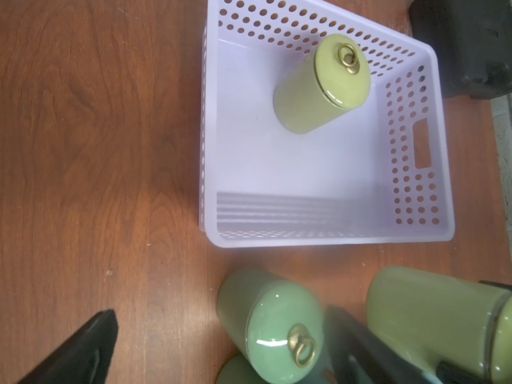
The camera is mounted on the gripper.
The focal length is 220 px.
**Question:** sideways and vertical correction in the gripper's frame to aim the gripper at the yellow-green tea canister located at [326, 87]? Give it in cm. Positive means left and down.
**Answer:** (-11.1, -6.9)

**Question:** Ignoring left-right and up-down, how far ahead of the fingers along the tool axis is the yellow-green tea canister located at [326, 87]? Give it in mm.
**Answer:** 199

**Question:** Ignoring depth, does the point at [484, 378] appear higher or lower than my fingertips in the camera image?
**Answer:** lower

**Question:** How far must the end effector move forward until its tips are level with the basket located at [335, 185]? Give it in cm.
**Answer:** 23.9

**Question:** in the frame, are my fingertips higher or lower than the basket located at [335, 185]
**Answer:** lower

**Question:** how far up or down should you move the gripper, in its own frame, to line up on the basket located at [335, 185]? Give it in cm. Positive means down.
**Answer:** 6.1

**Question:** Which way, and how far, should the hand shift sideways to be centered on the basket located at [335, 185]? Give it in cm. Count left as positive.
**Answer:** -16.8

